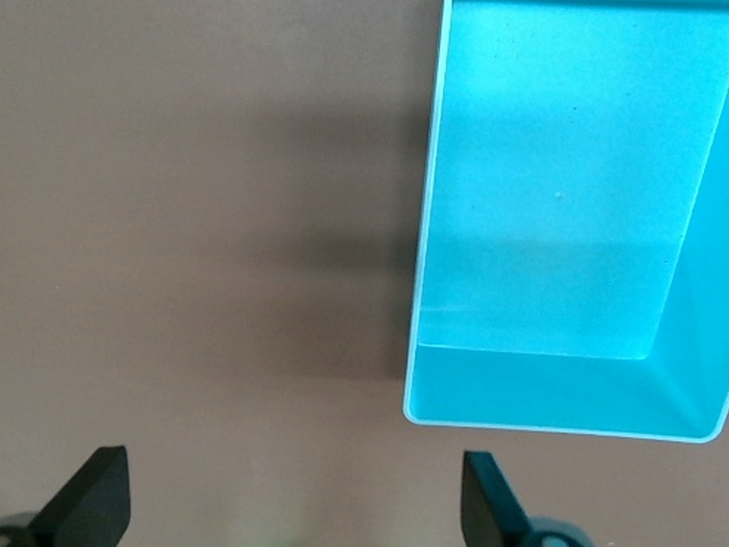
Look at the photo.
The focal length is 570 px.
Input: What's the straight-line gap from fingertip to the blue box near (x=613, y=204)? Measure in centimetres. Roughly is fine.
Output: Close to 40 centimetres.
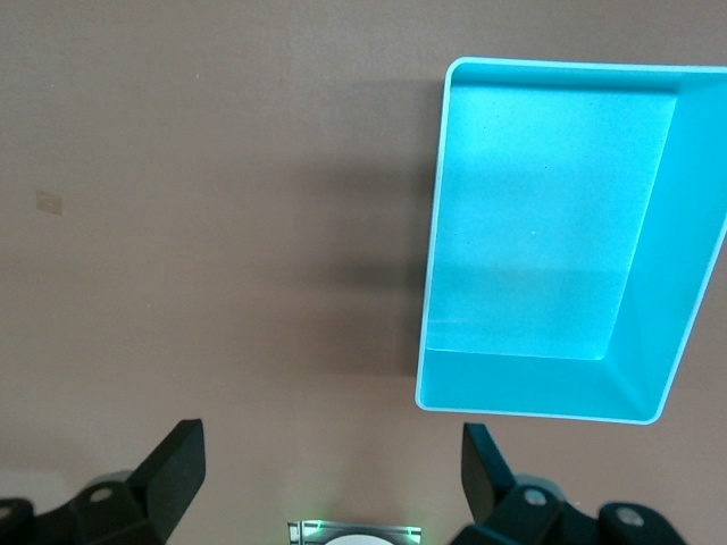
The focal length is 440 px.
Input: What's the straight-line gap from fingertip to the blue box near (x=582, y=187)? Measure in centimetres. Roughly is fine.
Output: Close to 40 centimetres.
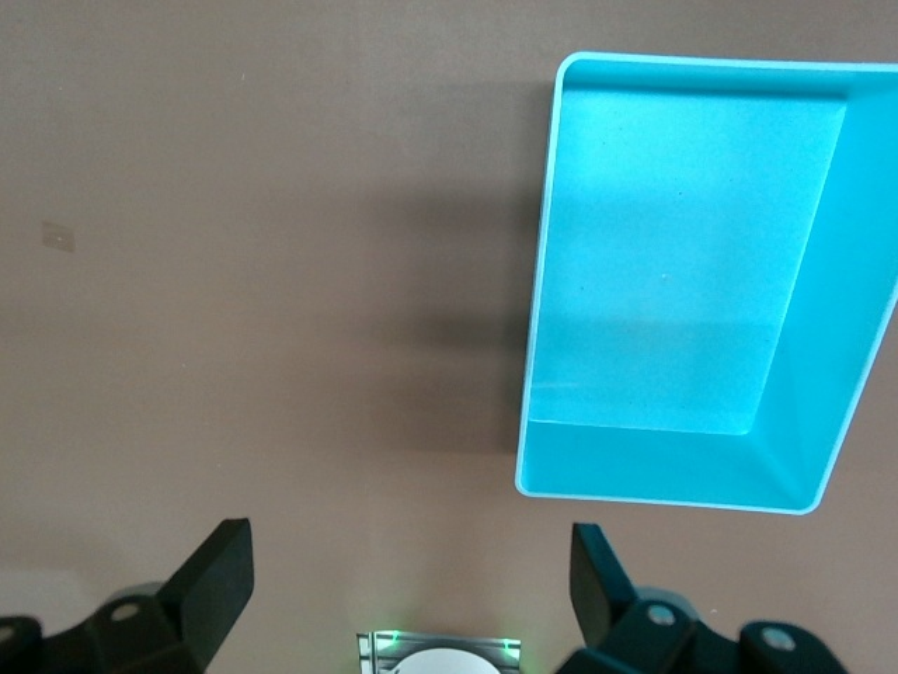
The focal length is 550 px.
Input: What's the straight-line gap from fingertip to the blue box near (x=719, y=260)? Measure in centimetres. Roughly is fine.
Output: Close to 40 centimetres.
